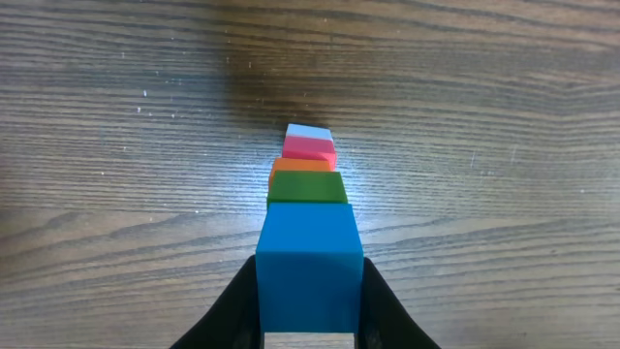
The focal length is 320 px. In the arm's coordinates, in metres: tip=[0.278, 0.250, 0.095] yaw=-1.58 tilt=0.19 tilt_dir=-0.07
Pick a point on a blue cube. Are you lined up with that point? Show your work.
Blue cube: at (310, 254)
Spot straight below the gripper: (309, 275)
Gap right in the image ≈ 0.000 m
Gap up in the image ≈ 0.019 m
Image right, in the arm's axes = (cos(yaw), sin(yaw)) = (cos(-1.58), sin(-1.58)) = (-0.009, -1.000)
Image up, in the arm's axes = (-sin(yaw), cos(yaw)) = (1.000, -0.009)
Move = gap right × image right + gap up × image up = 0.000 × (-0.009, -1.000) + 0.019 × (1.000, -0.009) = (0.019, 0.000) m
Target = tip + move = (0.278, 0.250) + (0.019, 0.000) = (0.297, 0.250) m
Distance to move = √(0.019² + 0.000²) = 0.019 m
Lined up (within 0.02 m)? 0.019 < 0.02, so yes
